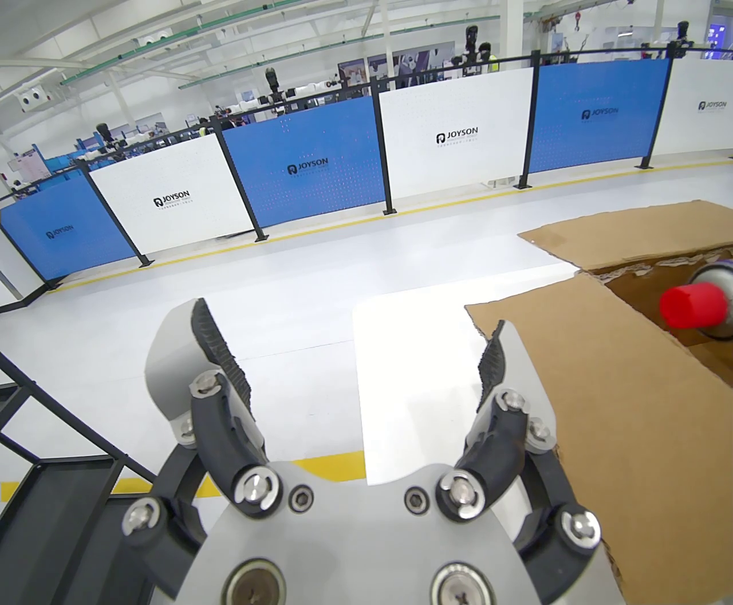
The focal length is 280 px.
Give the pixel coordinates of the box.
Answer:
[602,401]

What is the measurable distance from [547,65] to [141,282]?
4194 mm

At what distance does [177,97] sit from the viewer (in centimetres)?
559.0

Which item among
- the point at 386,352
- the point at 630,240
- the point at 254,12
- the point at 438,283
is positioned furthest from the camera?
the point at 254,12

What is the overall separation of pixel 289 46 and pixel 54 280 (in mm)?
6158

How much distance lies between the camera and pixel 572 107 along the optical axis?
7.848ft

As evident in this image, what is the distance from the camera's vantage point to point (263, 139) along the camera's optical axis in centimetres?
243.6

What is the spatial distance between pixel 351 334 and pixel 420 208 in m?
1.963

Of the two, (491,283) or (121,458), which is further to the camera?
(121,458)

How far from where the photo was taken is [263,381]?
1342 mm

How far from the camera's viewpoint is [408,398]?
14.40 inches

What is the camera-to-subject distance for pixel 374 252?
7.296ft

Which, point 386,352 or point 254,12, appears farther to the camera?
point 254,12

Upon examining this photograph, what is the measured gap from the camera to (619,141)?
2.564 metres

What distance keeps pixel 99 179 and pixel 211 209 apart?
1.086 meters

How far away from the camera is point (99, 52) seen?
4928 mm

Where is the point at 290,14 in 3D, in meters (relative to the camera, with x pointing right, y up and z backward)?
(-1.350, 5.996, -5.158)

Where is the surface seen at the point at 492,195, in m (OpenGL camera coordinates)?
(1.434, 1.202, -2.852)
